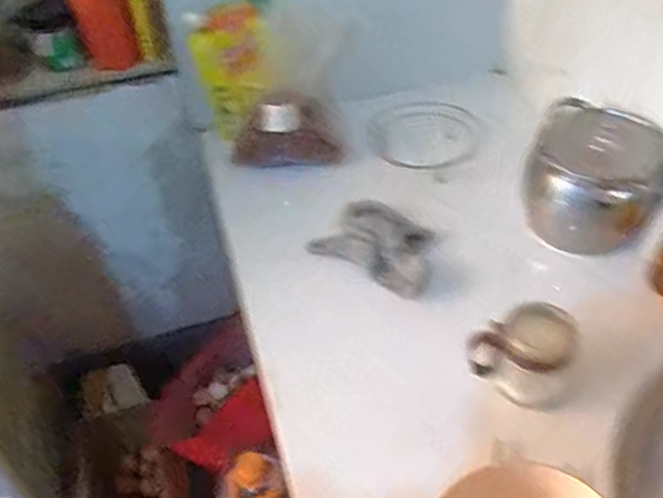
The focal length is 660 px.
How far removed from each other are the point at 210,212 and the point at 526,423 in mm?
737

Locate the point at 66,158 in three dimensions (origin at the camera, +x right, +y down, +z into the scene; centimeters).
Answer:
(-42.3, -14.5, 108.6)

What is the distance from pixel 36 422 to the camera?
1171 mm

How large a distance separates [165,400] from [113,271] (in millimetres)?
282

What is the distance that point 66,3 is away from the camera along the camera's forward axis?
3.355ft

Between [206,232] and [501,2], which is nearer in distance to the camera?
[501,2]

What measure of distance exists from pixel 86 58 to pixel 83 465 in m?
0.722

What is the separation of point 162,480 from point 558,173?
955 mm

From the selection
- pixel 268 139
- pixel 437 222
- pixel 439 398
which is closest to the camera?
pixel 439 398

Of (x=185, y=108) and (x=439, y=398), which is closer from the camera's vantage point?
(x=439, y=398)

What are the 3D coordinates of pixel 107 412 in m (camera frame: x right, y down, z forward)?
(-0.420, 0.308, 1.275)

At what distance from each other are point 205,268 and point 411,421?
2.223 feet

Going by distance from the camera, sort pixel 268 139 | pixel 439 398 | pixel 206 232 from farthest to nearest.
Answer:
pixel 206 232
pixel 268 139
pixel 439 398

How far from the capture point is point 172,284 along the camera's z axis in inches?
51.85

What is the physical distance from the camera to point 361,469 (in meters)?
0.720

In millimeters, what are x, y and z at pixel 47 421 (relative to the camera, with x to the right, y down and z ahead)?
(-497, 303, 1195)

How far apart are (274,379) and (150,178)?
1.740 feet

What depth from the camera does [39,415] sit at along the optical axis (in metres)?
1.181

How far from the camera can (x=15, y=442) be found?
1.106m

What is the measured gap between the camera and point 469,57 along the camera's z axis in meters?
1.182

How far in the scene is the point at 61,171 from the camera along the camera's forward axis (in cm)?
109.9

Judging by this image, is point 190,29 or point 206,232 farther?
point 206,232

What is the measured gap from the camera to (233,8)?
1028 millimetres
